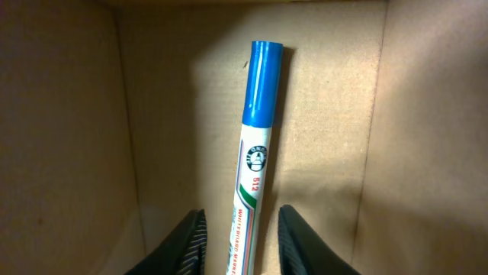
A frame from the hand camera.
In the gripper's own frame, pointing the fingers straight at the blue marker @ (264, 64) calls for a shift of 1.0 cm to the right and 5.5 cm up.
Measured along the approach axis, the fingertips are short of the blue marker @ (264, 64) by 3.9 cm.
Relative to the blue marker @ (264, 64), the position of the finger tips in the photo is lower.
